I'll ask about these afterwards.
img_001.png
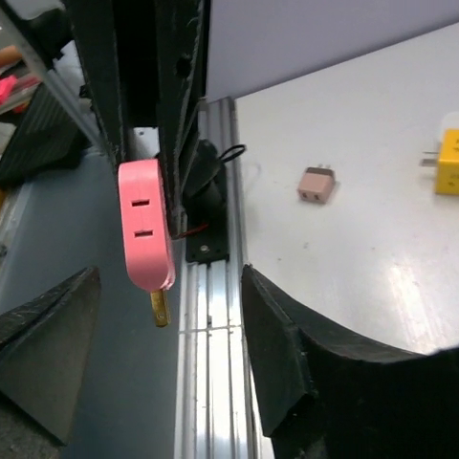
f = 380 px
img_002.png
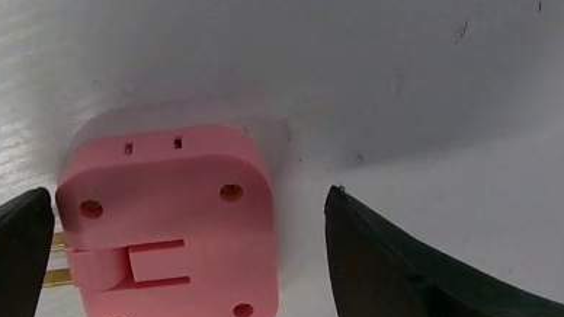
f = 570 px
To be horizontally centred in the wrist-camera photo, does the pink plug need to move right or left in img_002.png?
Right

